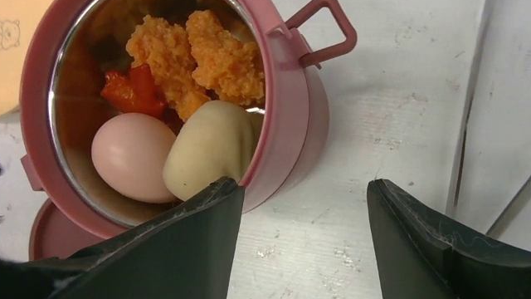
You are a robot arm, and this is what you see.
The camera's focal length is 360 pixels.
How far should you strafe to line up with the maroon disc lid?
Close to 266 mm left.

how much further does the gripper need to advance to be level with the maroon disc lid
83 mm from the fingertips.

